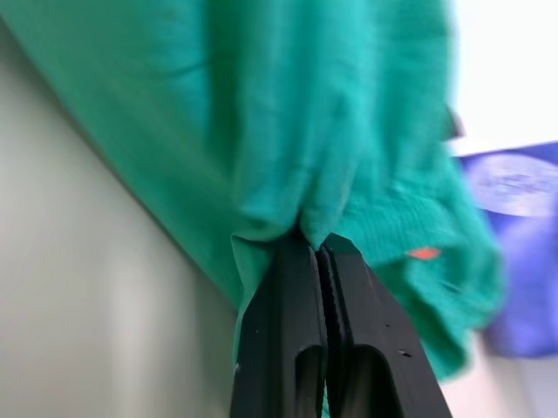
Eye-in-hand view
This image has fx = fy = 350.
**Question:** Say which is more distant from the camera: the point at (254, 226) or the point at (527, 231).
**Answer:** The point at (527, 231) is more distant.

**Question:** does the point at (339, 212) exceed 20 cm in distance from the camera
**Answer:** No

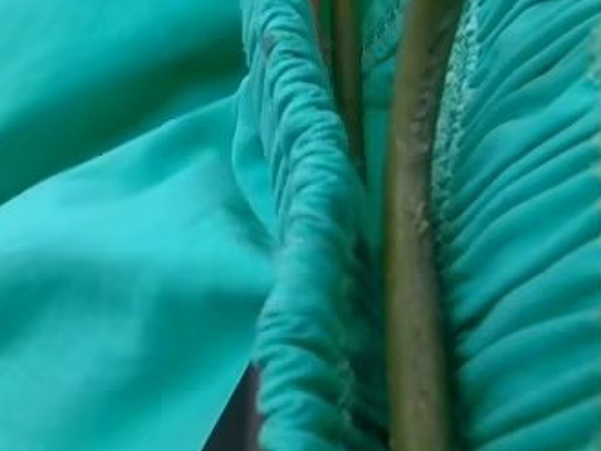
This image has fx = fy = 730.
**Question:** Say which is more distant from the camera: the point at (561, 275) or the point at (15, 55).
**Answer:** The point at (15, 55) is more distant.

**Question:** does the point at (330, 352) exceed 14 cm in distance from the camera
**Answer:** No

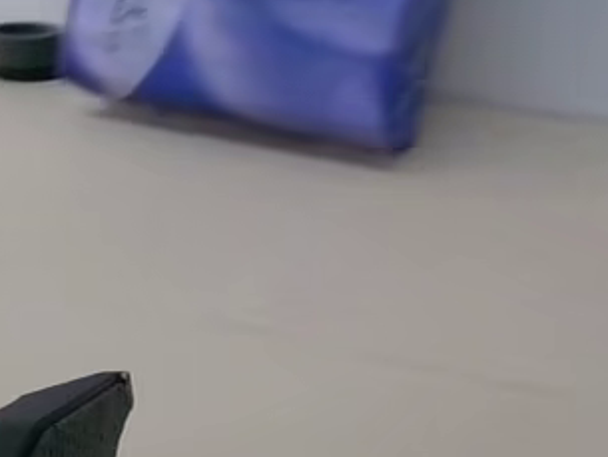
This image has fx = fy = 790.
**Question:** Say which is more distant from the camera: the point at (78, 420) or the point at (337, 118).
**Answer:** The point at (337, 118) is more distant.

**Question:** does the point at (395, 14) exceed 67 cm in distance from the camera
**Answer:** No

